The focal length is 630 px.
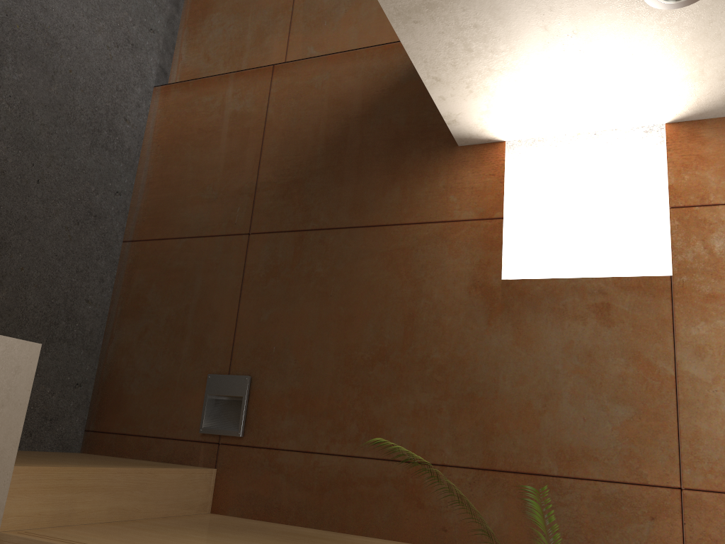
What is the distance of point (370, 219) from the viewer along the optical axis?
277cm

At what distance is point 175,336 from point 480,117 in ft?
5.66

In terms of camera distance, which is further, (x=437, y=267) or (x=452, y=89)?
(x=437, y=267)

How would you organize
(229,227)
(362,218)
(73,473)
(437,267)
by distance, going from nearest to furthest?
1. (73,473)
2. (437,267)
3. (362,218)
4. (229,227)

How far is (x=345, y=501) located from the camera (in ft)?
8.03

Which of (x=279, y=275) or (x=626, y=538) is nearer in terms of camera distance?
(x=626, y=538)

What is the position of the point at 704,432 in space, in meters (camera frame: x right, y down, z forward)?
(1.11, 0.52, 2.04)

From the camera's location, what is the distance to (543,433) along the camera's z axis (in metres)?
2.23

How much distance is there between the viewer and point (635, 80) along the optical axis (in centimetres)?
214

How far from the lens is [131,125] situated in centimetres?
340

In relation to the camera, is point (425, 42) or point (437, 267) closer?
point (425, 42)

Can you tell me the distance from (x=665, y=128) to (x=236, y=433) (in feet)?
6.96

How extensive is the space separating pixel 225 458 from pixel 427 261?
47.7 inches

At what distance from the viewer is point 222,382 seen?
9.19 feet

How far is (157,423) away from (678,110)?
254 centimetres

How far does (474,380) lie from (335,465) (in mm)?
654

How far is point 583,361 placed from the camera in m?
2.25

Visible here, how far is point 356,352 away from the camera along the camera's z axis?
2.61 m

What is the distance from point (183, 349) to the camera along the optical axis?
296 centimetres

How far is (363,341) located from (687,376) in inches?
47.3

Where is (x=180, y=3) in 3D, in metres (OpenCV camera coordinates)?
(-1.10, -1.63, 3.81)

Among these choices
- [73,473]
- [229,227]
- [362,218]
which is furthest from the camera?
[229,227]

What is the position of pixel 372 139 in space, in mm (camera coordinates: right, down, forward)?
(47, -606, 2880)
